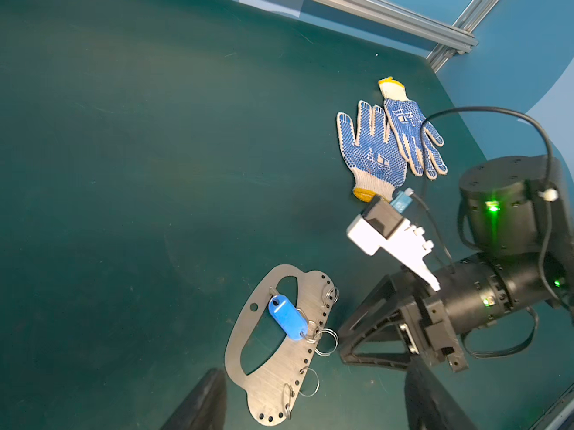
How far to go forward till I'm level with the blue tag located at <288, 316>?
Roughly 15.9 centimetres.
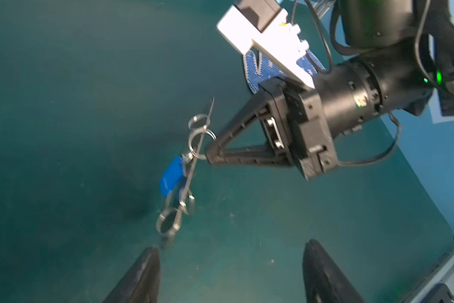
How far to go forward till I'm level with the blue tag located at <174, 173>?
Roughly 12.7 centimetres.
